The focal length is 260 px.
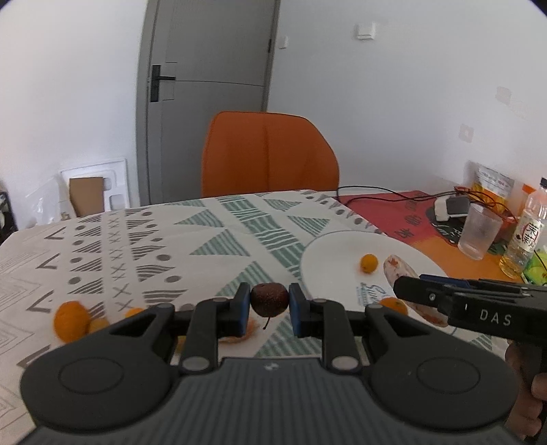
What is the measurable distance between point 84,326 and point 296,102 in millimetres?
1483

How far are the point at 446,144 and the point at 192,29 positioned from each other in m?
1.497

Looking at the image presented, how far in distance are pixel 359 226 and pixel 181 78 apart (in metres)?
1.430

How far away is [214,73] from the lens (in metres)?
1.364

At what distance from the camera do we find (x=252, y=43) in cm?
136.5

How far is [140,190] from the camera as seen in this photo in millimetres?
1480

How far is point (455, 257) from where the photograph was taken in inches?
16.08

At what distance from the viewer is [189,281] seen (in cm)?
27.6

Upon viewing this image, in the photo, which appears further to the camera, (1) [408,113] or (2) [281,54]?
(2) [281,54]

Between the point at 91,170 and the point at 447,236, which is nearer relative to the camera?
the point at 447,236

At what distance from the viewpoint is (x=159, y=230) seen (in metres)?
0.359

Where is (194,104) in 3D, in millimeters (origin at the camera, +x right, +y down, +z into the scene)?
(-485, -781, 1407)

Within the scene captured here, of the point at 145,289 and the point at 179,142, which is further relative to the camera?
the point at 179,142

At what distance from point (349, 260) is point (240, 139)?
528mm

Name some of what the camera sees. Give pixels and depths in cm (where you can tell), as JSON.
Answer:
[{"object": "white plate", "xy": [338, 250], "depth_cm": 33.0}, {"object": "bottle", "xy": [525, 233]}, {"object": "snack bag", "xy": [492, 181]}, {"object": "plastic cup", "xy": [479, 231], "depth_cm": 38.9}, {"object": "stem", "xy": [266, 324], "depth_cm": 23.8}, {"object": "orange chair", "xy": [268, 154], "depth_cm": 79.8}]

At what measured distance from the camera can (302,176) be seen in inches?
32.96

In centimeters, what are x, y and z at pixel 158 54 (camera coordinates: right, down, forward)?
(-67.1, -103.0, 113.5)

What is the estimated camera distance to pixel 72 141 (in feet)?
3.638
